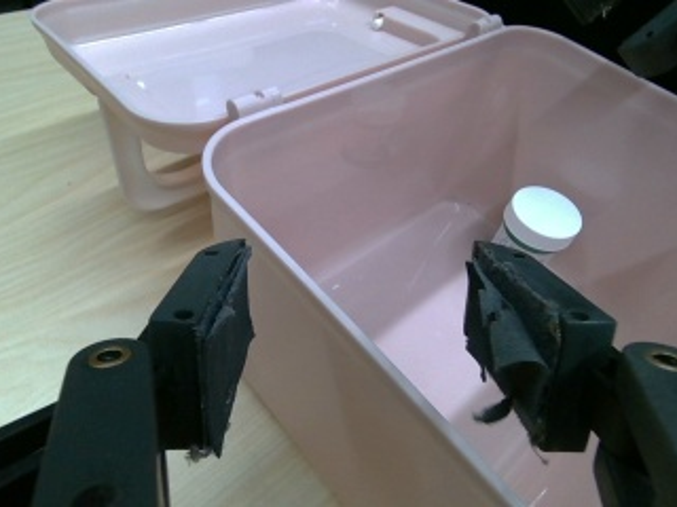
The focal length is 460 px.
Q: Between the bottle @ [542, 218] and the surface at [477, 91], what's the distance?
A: 8.2 cm.
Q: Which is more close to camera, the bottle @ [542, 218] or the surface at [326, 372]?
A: The surface at [326, 372].
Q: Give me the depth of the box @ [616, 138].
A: 25.1 cm.
